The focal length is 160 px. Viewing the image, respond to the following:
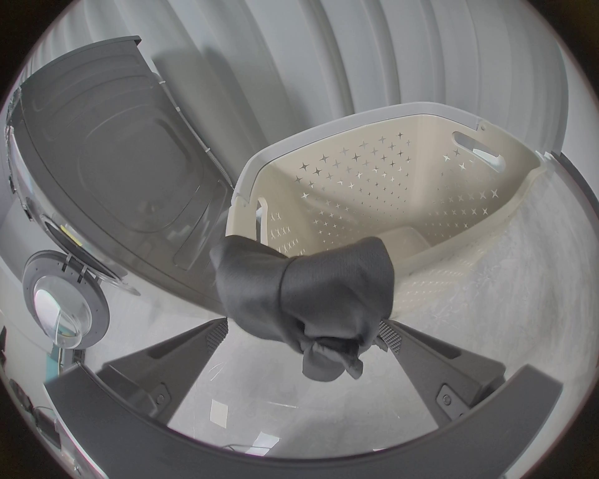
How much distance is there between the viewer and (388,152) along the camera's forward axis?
28.6 cm

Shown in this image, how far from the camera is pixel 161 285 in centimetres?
25.3

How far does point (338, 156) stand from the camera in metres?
0.292

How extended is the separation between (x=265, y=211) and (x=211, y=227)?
9.93 inches

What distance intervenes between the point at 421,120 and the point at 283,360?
2.074 feet

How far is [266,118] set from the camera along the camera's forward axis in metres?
0.469

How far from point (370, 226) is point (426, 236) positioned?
0.169 m

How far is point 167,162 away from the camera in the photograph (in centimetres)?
29.3

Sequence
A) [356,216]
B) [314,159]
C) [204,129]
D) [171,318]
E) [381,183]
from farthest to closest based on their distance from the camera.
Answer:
1. [171,318]
2. [204,129]
3. [356,216]
4. [381,183]
5. [314,159]

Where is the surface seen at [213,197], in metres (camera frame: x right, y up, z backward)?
(-0.258, 0.125, -0.440)

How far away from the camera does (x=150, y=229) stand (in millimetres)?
247

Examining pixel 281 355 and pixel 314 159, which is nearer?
pixel 314 159

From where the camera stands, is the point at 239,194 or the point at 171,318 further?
the point at 171,318

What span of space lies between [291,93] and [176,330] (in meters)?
1.029

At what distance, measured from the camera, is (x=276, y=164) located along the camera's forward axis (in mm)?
283

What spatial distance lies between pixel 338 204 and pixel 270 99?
1.436 feet

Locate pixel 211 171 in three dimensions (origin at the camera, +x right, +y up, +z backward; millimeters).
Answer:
(-275, 207, -440)

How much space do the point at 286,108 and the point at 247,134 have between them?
0.600ft

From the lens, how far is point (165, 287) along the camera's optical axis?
0.261m

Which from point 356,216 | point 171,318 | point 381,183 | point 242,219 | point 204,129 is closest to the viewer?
point 242,219

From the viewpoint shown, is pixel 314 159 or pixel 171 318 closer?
pixel 314 159

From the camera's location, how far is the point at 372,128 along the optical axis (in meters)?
0.256

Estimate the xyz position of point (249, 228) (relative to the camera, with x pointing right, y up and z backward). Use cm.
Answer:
(-6.1, 1.3, -18.9)
